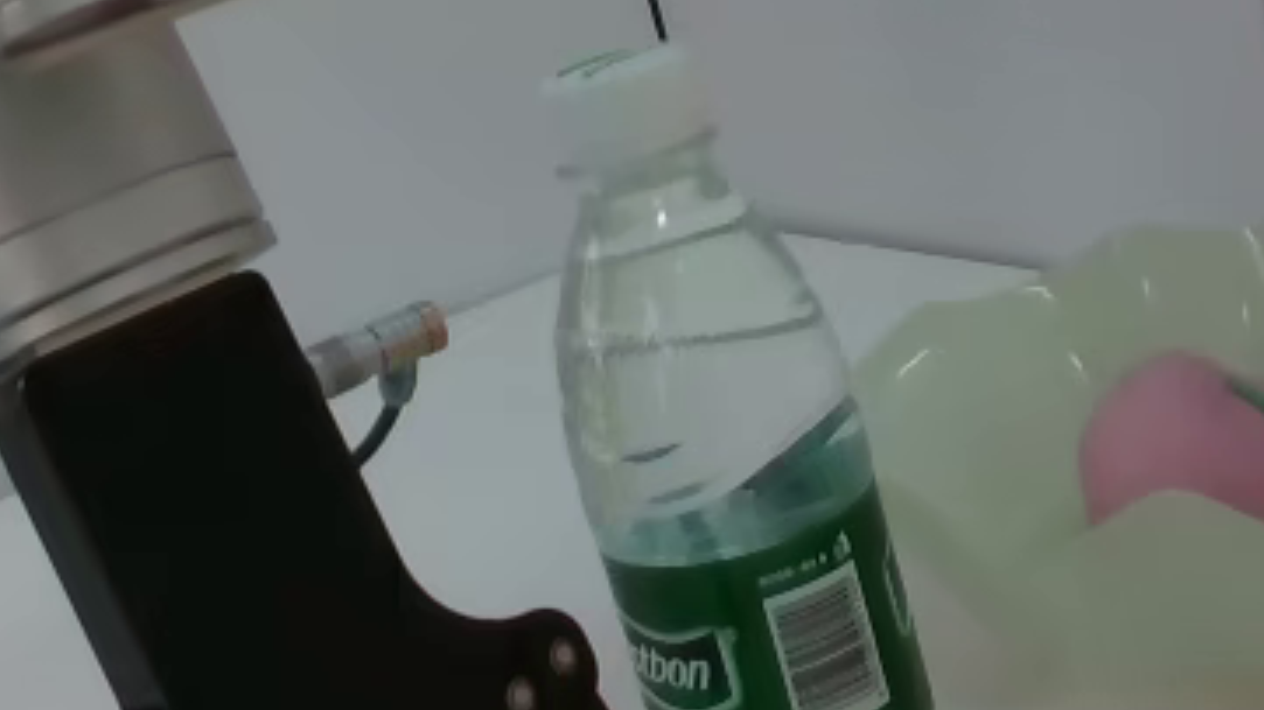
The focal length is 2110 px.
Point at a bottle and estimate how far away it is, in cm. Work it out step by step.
Location: (737, 575)
Edges: (589, 521), (869, 445)
Span in pixels = sqrt((869 - 589)^2 + (521 - 445)^2) = 290 px
True span ≈ 6.0 cm
Depth = focal length * true span / span in pixels = 2110 * 6.0 / 290 = 43.7 cm
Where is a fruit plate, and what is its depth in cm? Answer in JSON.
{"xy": [1038, 368], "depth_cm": 60.9}
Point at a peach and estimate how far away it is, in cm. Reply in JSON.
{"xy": [1209, 438], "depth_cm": 51.5}
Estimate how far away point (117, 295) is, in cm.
29.4
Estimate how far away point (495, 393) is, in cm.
87.2
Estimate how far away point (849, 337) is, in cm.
81.3
